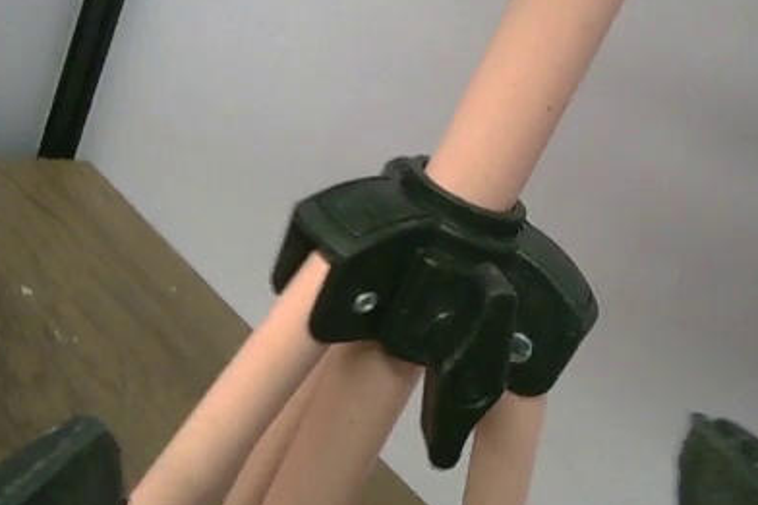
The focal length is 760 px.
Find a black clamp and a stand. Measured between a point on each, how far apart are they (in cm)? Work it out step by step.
Black clamp: pixel (463, 293), depth ~ 13.4 cm
Stand: pixel (416, 267), depth ~ 13.7 cm
Difference across the image ~ 0.9 cm
Depth difference = 13.7 - 13.4 = 0.3 cm
Total distance = sqrt(difference across the image**2 + depth difference**2) = sqrt(0.9**2 + 0.3**2) = 0.9 cm
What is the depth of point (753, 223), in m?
0.424
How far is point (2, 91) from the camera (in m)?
0.781
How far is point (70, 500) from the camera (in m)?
0.081
